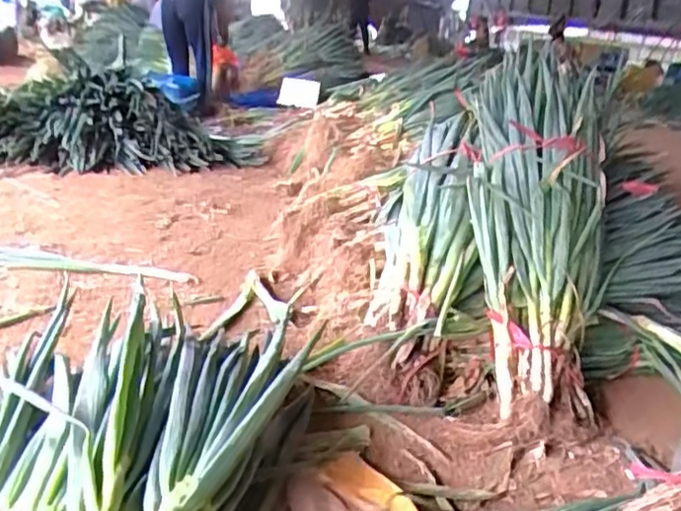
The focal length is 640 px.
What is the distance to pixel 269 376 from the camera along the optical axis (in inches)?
43.88

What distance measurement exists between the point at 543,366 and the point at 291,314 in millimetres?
640

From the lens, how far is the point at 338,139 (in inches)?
96.72

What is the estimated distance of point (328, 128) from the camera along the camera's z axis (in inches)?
96.85

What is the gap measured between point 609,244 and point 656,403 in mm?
366

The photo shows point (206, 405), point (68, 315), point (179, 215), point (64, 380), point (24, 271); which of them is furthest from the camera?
point (179, 215)

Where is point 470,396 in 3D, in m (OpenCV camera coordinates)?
(0.275, 0.298, 1.363)

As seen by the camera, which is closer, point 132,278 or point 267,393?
point 267,393

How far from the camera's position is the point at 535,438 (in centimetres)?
122.9

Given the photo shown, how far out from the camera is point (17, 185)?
7.430 feet

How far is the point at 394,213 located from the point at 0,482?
1009mm

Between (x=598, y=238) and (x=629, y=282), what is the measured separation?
133 mm

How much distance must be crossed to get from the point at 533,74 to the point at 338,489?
1039 mm

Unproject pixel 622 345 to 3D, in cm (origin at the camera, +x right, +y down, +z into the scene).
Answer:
(63.3, 20.3, 144.5)

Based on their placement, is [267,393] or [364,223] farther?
[364,223]

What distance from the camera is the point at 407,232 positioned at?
156.7 centimetres

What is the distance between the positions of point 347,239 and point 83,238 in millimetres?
881

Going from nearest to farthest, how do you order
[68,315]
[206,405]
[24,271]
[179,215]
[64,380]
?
[206,405], [64,380], [68,315], [24,271], [179,215]

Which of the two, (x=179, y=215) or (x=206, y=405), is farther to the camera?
(x=179, y=215)

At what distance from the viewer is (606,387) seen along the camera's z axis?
4.646ft

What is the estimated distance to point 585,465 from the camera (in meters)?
1.198

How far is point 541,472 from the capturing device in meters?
1.177

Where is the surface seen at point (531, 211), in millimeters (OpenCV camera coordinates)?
(413, -95, 1390)
